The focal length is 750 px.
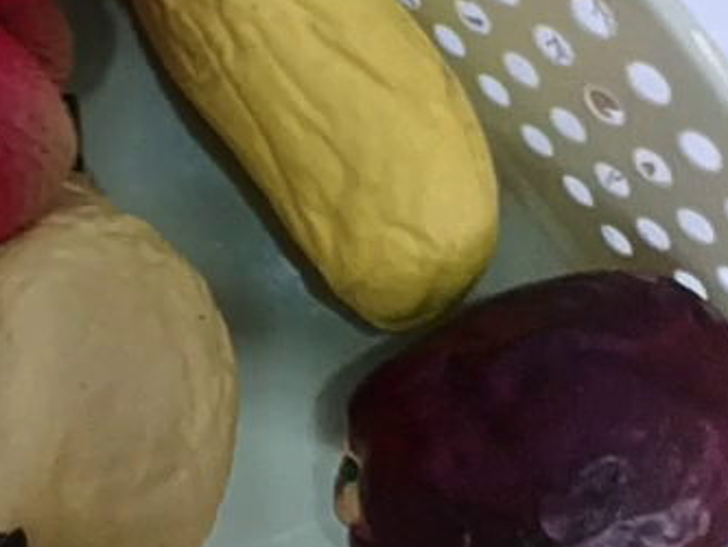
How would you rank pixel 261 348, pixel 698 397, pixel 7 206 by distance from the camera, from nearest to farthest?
pixel 7 206 < pixel 698 397 < pixel 261 348

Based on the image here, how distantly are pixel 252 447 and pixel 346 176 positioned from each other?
0.234 ft

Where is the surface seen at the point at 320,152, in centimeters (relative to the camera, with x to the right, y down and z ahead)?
(-0.8, -2.3, 14.1)

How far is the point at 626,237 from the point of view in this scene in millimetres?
158

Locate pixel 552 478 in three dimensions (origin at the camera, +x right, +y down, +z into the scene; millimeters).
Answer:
(30, 33, 114)

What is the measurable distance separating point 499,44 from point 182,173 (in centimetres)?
7.8

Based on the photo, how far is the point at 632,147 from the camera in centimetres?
13.3

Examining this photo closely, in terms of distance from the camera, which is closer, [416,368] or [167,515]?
[167,515]

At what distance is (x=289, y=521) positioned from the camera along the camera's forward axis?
175 millimetres

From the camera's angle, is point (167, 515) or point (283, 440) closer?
point (167, 515)

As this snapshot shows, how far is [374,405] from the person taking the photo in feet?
0.44

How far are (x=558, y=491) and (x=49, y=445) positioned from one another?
0.08 m

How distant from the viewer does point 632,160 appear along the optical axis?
137mm

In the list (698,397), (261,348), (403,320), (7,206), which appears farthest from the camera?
(261,348)

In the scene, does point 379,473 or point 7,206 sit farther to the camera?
point 379,473

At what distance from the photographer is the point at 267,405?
0.17 meters

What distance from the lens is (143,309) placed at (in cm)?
10.3

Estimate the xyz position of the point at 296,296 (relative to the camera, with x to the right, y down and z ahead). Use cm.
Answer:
(-1.6, 0.5, 17.4)

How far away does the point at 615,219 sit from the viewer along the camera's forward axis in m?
0.16

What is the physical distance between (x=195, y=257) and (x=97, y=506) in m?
0.08

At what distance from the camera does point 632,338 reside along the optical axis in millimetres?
124

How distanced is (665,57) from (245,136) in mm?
82

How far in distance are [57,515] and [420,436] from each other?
60mm
